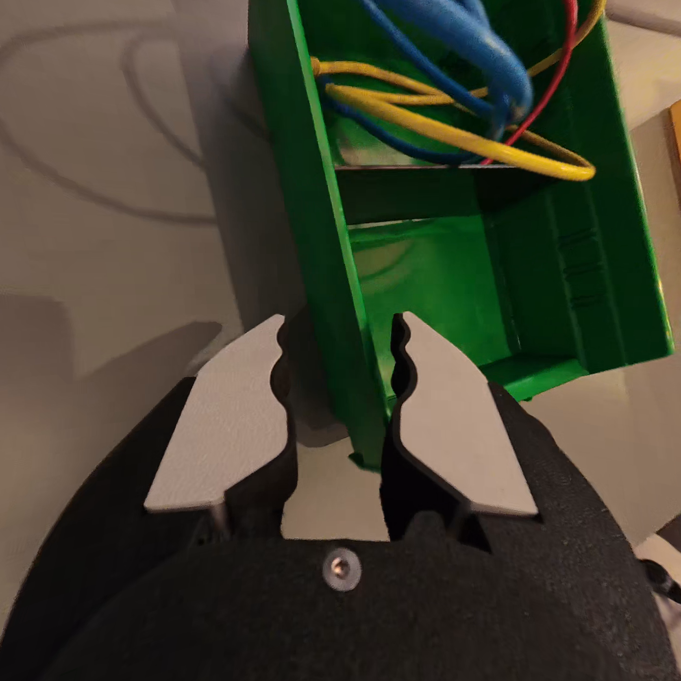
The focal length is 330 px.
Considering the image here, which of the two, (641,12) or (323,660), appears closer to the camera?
(323,660)

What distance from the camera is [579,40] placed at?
201 mm

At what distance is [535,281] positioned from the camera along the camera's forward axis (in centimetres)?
26.7

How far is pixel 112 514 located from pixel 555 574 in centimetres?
7.6

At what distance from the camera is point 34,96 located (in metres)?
0.179

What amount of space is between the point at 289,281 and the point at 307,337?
0.131ft

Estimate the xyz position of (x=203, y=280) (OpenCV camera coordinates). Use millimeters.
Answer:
(-85, -37, 205)

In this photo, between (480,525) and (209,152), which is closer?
(480,525)

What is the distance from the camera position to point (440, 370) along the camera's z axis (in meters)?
0.096

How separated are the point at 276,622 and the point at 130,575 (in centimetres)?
2.6

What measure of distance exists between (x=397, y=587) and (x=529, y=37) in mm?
342

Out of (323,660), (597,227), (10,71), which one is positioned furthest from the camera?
(597,227)

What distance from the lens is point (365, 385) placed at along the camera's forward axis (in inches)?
5.78

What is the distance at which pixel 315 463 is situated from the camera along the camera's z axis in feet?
0.731

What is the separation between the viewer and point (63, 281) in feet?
0.590

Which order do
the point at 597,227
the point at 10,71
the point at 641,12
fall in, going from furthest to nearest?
1. the point at 641,12
2. the point at 597,227
3. the point at 10,71

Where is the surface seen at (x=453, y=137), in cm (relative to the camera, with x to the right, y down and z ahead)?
(4.7, -8.5, 13.6)

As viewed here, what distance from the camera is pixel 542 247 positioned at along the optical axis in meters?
0.257

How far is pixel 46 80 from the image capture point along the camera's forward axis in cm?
18.2

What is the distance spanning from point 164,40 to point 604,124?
285 mm

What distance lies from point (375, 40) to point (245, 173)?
0.143 metres

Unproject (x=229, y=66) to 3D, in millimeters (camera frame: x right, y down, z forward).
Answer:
(-74, -182, 218)

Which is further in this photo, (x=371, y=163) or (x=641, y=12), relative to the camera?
(x=641, y=12)
